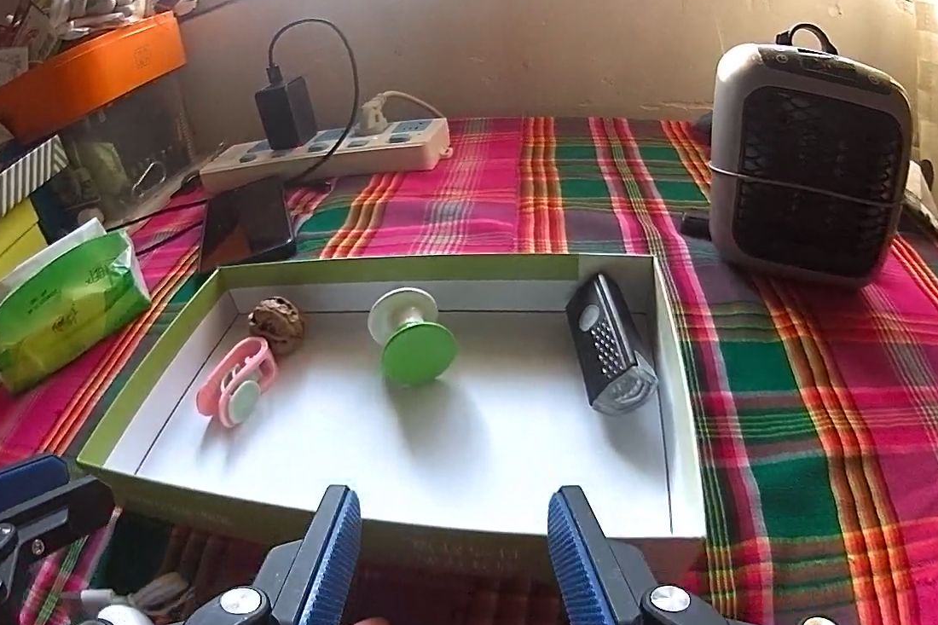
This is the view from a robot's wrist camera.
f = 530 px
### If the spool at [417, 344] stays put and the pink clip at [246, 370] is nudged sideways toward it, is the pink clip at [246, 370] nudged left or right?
Right

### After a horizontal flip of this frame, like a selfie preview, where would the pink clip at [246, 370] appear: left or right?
Right

